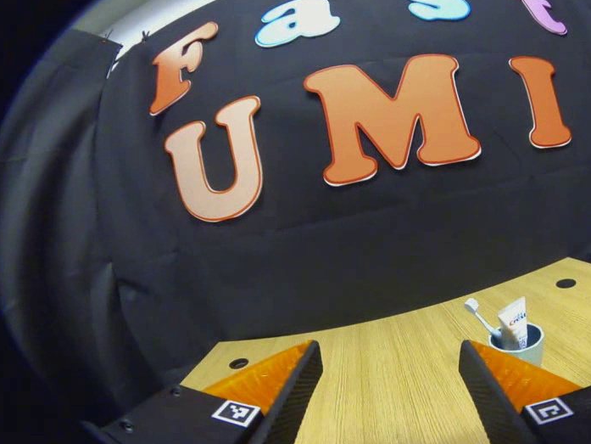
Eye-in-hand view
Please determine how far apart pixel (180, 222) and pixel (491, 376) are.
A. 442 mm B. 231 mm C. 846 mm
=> C
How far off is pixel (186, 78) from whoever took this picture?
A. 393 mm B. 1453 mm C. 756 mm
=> C
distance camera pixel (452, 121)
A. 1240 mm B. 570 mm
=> B
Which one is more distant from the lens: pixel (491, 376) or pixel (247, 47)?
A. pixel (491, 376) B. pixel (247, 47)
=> B
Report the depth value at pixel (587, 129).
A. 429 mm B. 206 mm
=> A
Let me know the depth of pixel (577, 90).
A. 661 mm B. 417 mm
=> B
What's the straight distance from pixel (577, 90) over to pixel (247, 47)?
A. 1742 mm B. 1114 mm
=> B
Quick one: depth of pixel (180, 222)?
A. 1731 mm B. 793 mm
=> B
